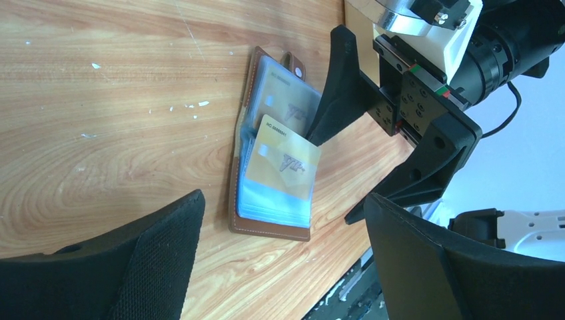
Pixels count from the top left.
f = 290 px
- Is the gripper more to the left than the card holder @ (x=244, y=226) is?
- no
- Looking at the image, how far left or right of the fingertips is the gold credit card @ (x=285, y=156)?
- left by 0.3 cm
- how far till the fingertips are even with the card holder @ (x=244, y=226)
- around 2.0 cm
